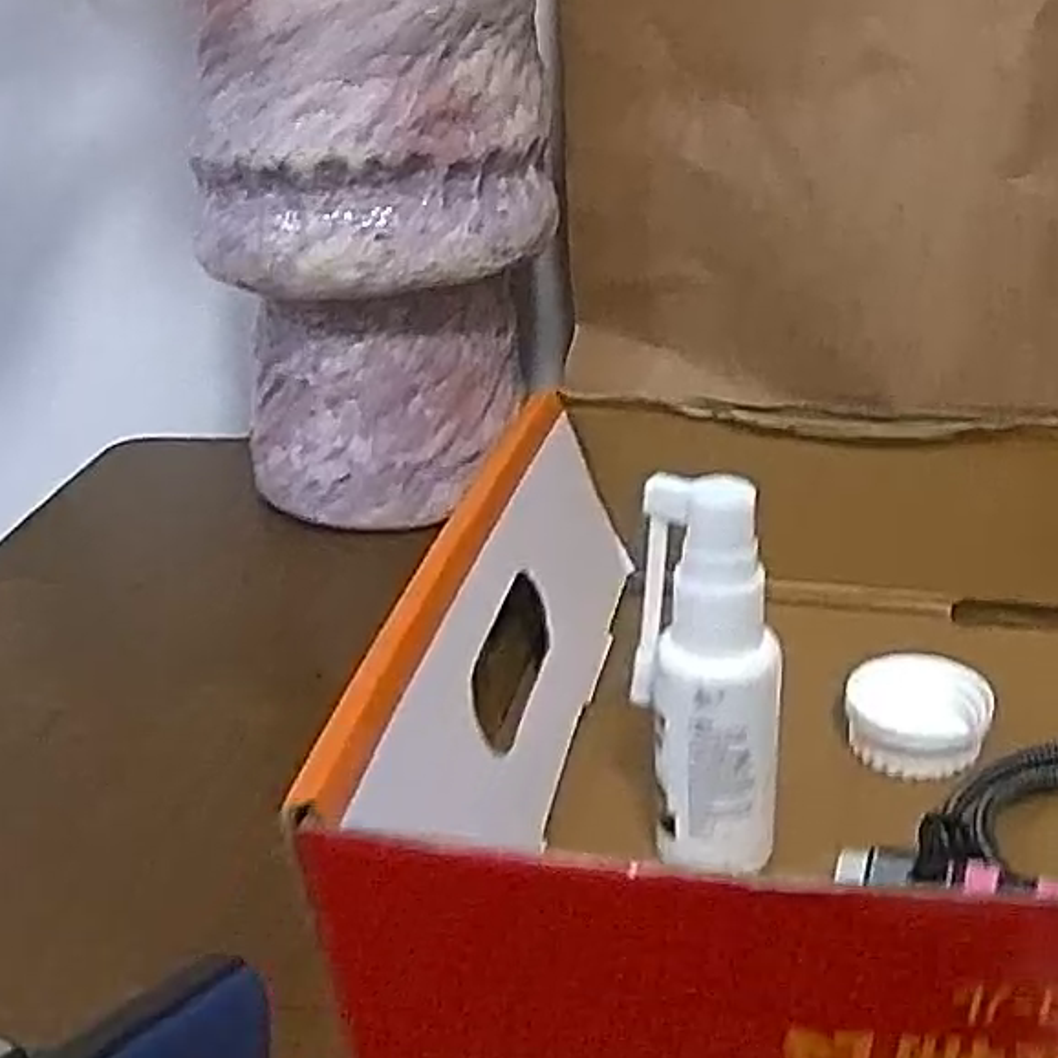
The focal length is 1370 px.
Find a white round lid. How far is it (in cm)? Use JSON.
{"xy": [921, 716], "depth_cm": 37.0}
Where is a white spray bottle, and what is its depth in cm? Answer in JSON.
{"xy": [709, 674], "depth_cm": 30.1}
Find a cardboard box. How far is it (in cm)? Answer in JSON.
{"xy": [515, 947], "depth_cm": 23.8}
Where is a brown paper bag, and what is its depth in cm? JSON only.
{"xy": [841, 30], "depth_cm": 44.6}
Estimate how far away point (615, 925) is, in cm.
23.2
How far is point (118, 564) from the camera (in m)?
0.48
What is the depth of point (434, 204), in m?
0.44
